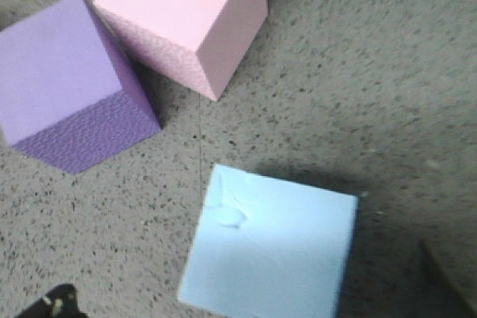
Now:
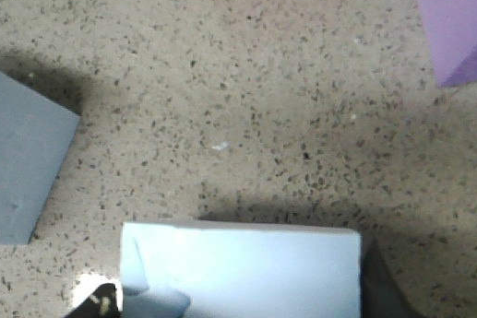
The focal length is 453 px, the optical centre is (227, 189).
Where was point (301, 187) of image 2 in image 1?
[0, 259]
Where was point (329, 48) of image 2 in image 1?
[6, 165]
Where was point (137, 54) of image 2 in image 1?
out of view
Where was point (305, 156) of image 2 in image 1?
[0, 238]
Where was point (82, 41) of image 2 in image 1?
out of view
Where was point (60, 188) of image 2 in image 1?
out of view
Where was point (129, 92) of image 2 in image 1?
out of view
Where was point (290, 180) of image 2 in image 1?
out of view
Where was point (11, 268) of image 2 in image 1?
out of view
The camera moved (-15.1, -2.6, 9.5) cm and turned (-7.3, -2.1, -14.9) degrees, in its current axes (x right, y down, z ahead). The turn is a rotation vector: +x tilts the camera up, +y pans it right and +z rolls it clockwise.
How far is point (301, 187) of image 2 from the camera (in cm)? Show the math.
Same point in image 1: (0, 259)
Lens distortion: small
With the camera's turn undone = (0, 259) rotated by (7.3, 2.1, 14.9) degrees = (18, 144)
Disparity in x = 18 - 301 = -283 px
Pixels from centre = 18 - 227 = -209 px
Depth = (focal length · move right - pixels from centre · move ahead) / disparity = (453 · (-15.1) - (-209) · 9.5) / (-283) = (-6840.3 - (-1985.5)) / (-283) = -4854.8 / (-283) = 17.2 cm
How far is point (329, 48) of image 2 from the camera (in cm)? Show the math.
Same point in image 1: (6, 165)
Lens distortion: small
With the camera's turn undone = (6, 165) rotated by (7.3, 2.1, 14.9) degrees = (42, 53)
Disparity in x = 42 - 329 = -287 px
Pixels from centre = 42 - 227 = -185 px
Depth = (focal length · move right - pixels from centre · move ahead) / disparity = (453 · (-15.1) - (-185) · 9.5) / (-287) = (-6840.3 - (-1757.5)) / (-287) = -5082.8 / (-287) = 17.7 cm
